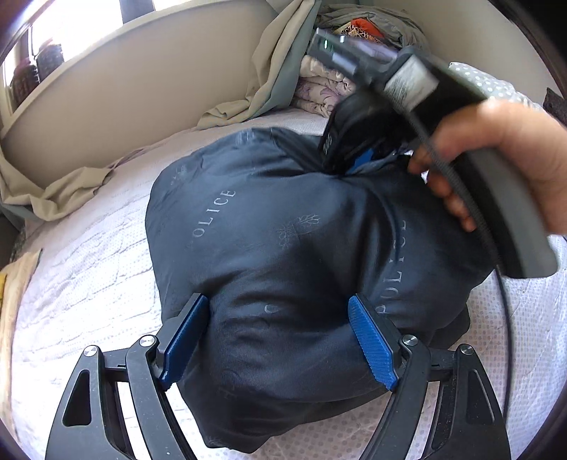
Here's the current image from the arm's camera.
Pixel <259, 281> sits 0.105 meters from the camera.
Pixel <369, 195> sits 0.128 meters from the camera.
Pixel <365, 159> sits 0.136 meters from the camera.
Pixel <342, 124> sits 0.104 meters from the camera.
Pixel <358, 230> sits 0.118 meters from the camera.
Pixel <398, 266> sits 0.108 meters from the camera.
